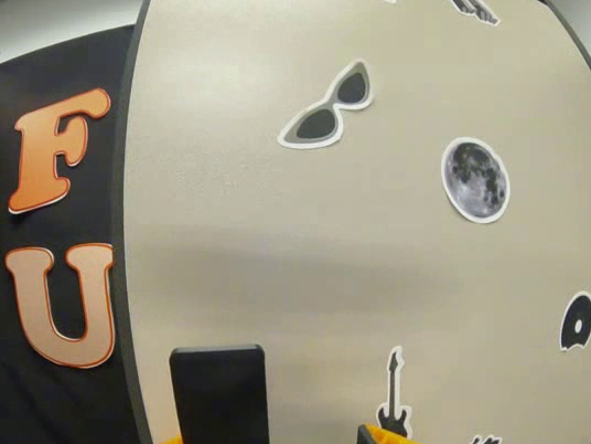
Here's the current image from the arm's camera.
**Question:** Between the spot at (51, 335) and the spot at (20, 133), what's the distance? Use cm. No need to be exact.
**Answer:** ~57 centimetres

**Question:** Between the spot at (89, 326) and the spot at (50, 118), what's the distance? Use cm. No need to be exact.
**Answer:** ~57 centimetres

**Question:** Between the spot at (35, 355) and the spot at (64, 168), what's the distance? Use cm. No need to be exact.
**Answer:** ~46 centimetres

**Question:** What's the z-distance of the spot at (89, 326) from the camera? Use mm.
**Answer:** ~573 millimetres

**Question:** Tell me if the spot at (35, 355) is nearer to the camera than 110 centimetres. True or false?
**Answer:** true

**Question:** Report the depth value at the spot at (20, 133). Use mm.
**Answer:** ~680 millimetres

